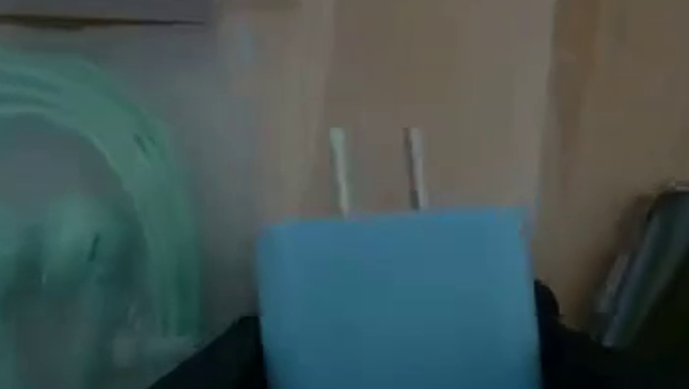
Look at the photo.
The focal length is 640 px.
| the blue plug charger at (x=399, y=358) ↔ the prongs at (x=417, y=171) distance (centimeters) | 4.3 |
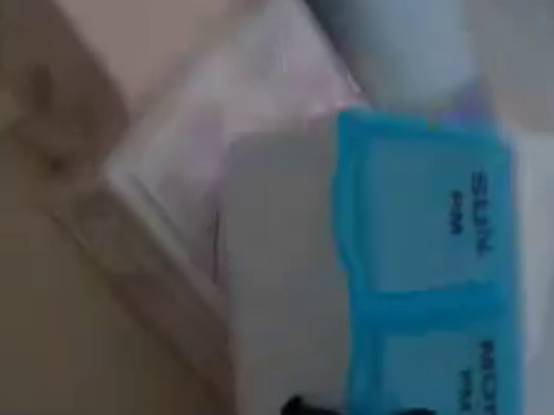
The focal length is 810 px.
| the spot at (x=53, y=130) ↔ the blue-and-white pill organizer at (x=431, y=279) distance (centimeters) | 7.5 |
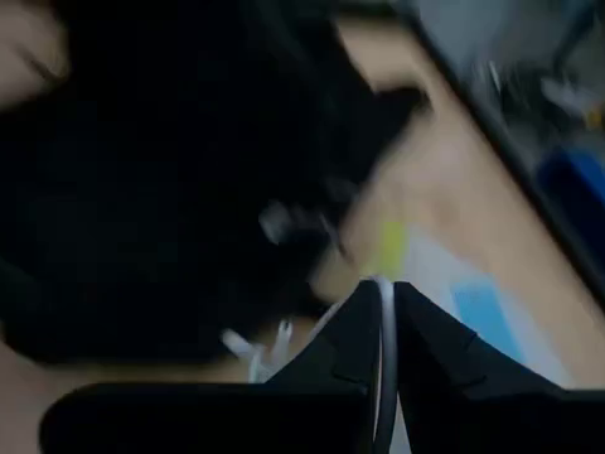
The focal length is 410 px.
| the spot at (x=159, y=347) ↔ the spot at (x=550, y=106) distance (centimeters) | 283.6 |
